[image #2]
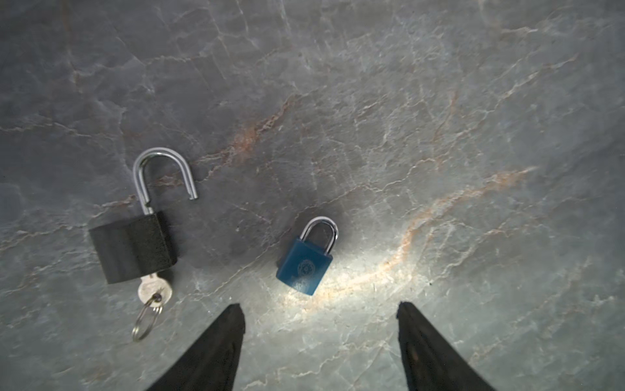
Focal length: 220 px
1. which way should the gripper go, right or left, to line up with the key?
left
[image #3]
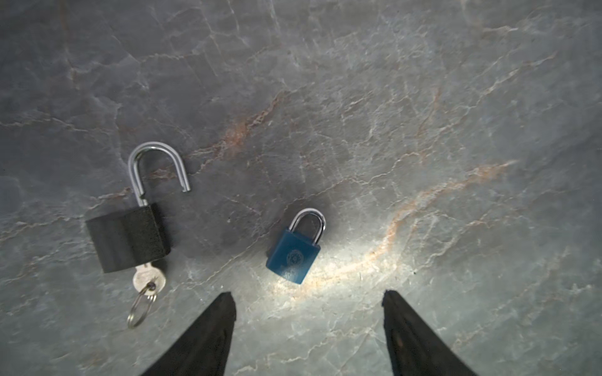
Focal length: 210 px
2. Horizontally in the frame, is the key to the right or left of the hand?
left
